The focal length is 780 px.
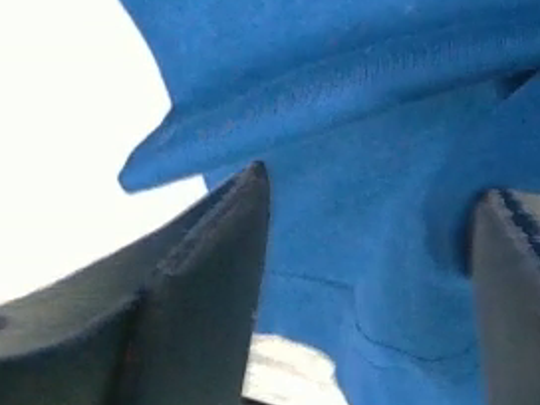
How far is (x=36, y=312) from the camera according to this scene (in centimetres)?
8.7

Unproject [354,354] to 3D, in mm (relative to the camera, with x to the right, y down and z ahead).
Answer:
(27, 47, 250)

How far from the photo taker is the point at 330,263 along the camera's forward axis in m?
0.24

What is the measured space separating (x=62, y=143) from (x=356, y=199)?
0.11 metres

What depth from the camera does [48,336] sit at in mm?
77

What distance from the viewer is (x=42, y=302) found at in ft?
0.30

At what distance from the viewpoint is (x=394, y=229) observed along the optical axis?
220mm

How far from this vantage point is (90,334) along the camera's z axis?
78 mm

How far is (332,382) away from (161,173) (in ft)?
0.34

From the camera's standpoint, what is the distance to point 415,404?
234 mm

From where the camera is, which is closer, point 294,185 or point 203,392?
point 203,392

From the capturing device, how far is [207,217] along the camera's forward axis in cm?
12.0

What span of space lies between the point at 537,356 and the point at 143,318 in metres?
0.04

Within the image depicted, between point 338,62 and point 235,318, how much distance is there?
95 millimetres

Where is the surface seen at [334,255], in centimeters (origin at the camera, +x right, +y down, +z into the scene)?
(2.0, 1.6, 24.2)

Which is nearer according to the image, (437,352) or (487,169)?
(487,169)

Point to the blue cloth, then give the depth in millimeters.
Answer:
(372, 251), 233 millimeters
